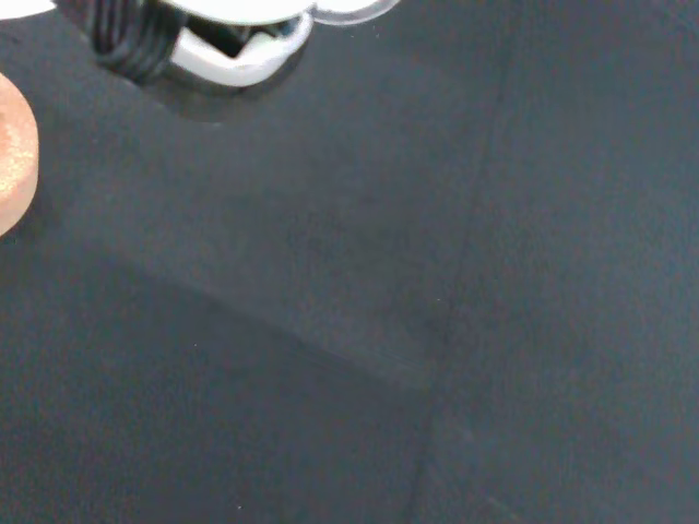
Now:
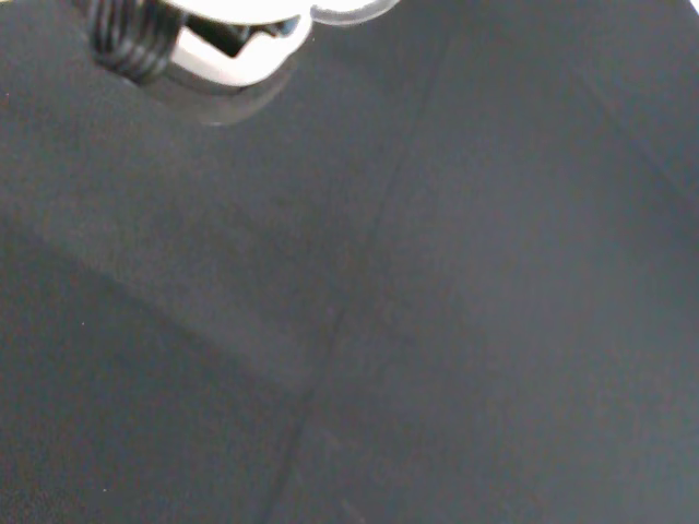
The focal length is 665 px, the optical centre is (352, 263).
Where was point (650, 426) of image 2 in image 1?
out of view
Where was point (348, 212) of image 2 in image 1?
[442, 199]
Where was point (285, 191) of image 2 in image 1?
[373, 188]
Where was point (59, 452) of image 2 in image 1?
[190, 472]
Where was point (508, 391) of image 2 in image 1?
[656, 362]
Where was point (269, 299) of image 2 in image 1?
[374, 297]
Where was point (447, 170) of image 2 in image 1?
[542, 140]
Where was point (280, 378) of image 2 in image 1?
[398, 375]
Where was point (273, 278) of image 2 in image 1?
[375, 276]
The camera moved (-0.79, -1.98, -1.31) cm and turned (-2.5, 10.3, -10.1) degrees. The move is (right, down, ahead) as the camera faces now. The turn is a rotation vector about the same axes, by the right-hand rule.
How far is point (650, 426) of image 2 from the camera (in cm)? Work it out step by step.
Match in image 1: out of view, so can't triangulate
Estimated depth ≈ 54.3 cm
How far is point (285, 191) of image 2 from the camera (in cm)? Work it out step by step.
Match in image 1: (373, 188)
Lens distortion: small
With the camera's turn undone = (373, 188) rotated by (2.5, -10.3, 10.1) degrees = (269, 152)
Disparity in y = 152 − 191 = -39 px
Pixels from centre = 152 − 263 = -111 px
Depth = (focal length × move down − pixels from centre × move ahead) ÷ disparity = (665 × (-1.98) − (-111) × (-1.31)) ÷ (-39) = (-1316.7 − 145.41) ÷ (-39) = -1462.11 ÷ (-39) = 37.5 cm
